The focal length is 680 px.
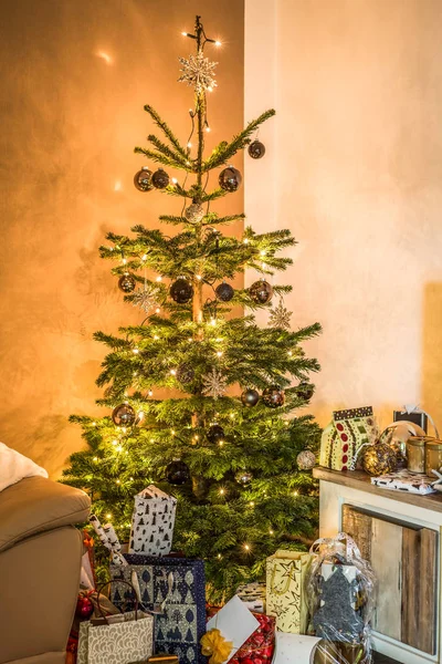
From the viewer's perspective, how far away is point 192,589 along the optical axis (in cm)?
214

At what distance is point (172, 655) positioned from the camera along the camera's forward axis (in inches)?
80.7

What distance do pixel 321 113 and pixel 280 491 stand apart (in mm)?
1933

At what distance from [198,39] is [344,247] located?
3.89ft

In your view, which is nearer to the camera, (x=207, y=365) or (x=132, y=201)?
(x=207, y=365)

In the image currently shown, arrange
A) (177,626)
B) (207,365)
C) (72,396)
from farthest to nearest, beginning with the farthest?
(72,396) → (207,365) → (177,626)

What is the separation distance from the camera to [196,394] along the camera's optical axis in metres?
2.72

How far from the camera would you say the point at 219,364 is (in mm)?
2516

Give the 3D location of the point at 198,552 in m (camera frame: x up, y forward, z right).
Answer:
(-0.85, 2.61, -0.09)

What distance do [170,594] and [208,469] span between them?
56 centimetres

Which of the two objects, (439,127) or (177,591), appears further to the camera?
(439,127)

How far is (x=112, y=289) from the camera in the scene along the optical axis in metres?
3.23

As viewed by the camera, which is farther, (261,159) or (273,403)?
(261,159)

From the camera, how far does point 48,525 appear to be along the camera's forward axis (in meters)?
1.94

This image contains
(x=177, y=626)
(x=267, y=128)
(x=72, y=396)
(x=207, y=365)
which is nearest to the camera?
(x=177, y=626)

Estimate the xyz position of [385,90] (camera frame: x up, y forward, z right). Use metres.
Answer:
(1.10, 3.11, 0.75)

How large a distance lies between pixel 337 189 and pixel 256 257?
0.91 meters

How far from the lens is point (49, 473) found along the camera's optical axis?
306 cm

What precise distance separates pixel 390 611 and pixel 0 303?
1956 mm

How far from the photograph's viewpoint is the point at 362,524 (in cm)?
239

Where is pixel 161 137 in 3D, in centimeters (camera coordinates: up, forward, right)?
(96, 337, -29)

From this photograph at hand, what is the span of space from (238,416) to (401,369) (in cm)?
80

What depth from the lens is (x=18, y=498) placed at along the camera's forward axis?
201 cm
